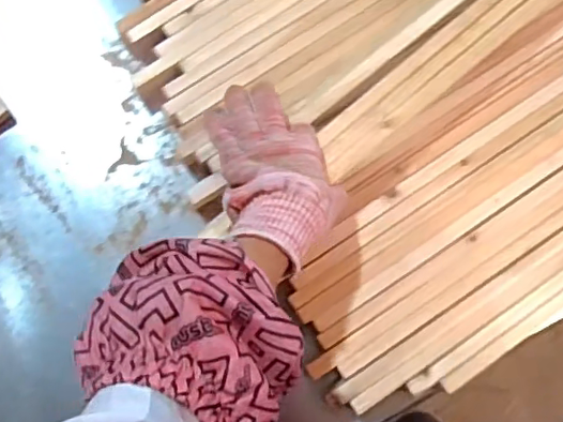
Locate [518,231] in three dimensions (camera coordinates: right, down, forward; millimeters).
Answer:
(223, 18, 597)

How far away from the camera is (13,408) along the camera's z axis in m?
0.568

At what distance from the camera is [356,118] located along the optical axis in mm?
553

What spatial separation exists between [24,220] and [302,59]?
0.323 meters

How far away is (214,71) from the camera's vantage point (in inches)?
23.92

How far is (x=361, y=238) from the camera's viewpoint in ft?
1.923

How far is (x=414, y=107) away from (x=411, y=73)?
0.032 meters

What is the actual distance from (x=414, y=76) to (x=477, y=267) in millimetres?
187

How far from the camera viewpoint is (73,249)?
1.985 ft

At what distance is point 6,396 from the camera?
570 millimetres

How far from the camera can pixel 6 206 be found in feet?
1.986

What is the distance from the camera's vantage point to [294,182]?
0.476 metres

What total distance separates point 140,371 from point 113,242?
0.302 metres

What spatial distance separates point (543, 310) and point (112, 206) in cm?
42.9

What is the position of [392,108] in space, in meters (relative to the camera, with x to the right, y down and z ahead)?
(0.100, -0.094, 0.561)

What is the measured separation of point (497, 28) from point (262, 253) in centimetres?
32.7

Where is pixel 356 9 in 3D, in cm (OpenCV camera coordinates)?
(7.7, -20.9, 62.7)

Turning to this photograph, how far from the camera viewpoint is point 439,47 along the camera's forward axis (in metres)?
0.573
